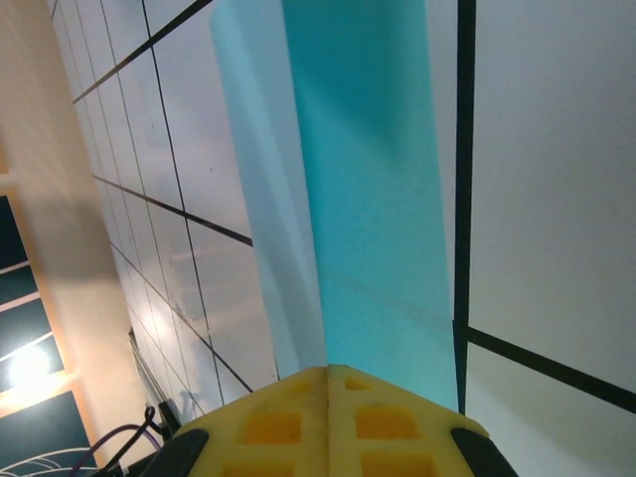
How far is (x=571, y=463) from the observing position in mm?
80

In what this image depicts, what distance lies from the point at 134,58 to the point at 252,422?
261mm

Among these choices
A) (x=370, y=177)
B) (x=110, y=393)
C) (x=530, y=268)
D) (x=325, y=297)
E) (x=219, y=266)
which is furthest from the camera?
(x=110, y=393)

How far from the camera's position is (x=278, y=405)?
0.07 meters

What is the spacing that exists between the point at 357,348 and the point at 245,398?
6.4 cm

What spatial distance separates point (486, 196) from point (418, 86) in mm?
28

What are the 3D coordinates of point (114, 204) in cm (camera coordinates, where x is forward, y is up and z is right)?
(46.6, 4.6, -24.2)

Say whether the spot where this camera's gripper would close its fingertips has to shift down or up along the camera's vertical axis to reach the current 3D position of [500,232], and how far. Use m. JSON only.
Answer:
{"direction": "up", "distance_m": 0.037}

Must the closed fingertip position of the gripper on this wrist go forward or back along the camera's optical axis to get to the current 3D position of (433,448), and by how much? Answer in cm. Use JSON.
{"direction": "back", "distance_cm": 3.5}

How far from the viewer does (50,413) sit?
67.2cm

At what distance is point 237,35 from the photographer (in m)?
0.14

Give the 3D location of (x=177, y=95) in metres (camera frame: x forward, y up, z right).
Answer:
(0.207, 0.078, -0.074)

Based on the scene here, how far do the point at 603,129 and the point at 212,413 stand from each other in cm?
8.0

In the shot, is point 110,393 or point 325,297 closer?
point 325,297

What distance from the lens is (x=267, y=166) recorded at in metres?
0.15

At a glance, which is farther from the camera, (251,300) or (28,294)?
(28,294)

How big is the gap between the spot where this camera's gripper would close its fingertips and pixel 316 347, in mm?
61

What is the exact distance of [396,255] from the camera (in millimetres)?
105

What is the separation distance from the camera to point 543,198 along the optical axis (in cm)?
7.1

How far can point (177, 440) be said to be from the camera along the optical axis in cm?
6.1

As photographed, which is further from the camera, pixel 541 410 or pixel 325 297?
pixel 325 297

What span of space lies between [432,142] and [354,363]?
8.2cm

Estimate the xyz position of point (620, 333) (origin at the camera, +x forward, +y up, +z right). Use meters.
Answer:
(0.066, -0.015, 0.052)

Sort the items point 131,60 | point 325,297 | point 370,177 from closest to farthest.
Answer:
point 370,177 < point 325,297 < point 131,60

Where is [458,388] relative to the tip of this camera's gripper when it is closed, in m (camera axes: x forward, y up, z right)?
(0.006, -0.003, 0.034)

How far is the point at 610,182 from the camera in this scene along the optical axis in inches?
2.43

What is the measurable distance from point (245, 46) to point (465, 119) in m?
0.09
